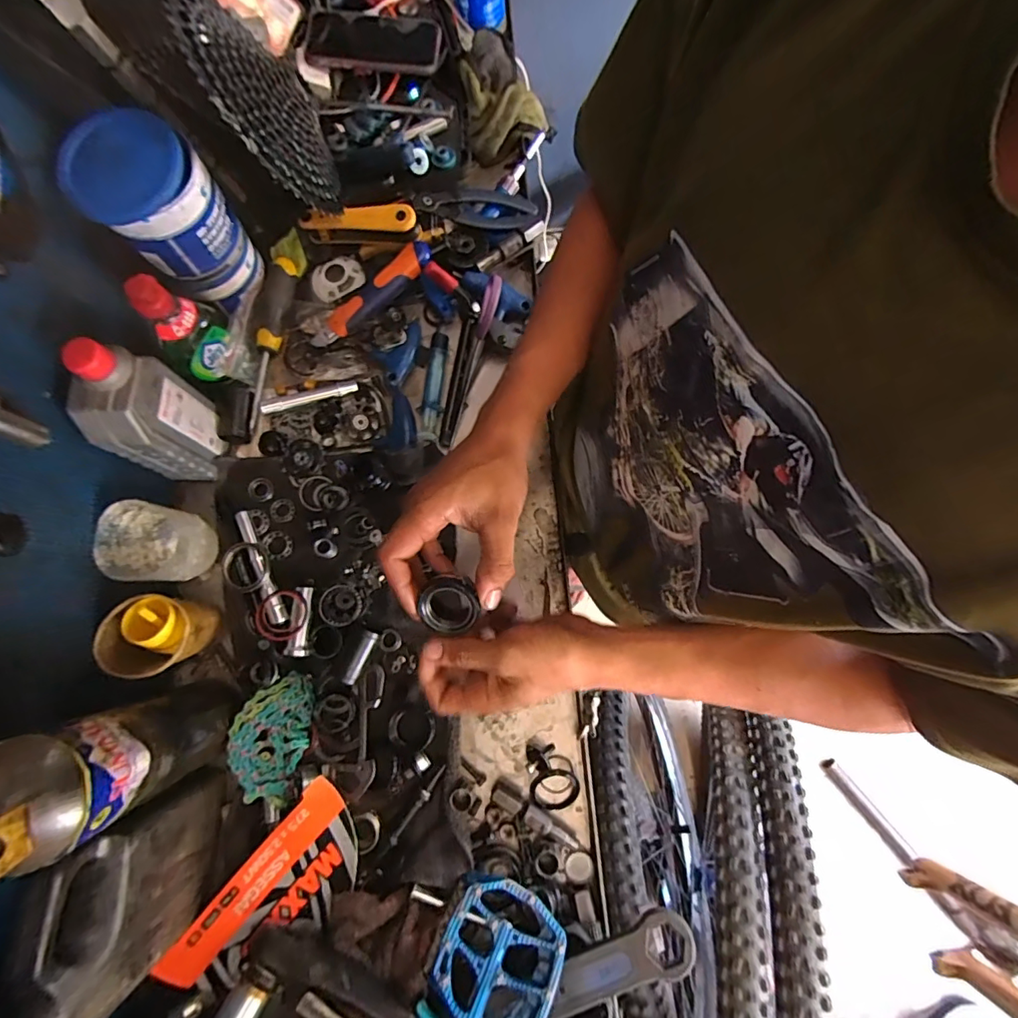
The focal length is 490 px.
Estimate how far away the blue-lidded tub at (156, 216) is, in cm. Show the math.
Edges: (79, 124), (246, 291)
Actual span ≈ 23.6 cm
Span in pixels = √((246 − 79)² + (291 − 124)²) = 236 px
Depth = focal length × actual span ÷ span in pixels = 490 × 23.6 ÷ 236 = 49.0 cm
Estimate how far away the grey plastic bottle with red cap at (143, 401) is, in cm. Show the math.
Edges: (70, 379), (224, 445)
Actual span ≈ 15.6 cm
Span in pixels = √((224 − 70)² + (445 − 379)²) = 168 px
Depth = focal length × actual span ÷ span in pixels = 490 × 15.6 ÷ 168 = 45.5 cm
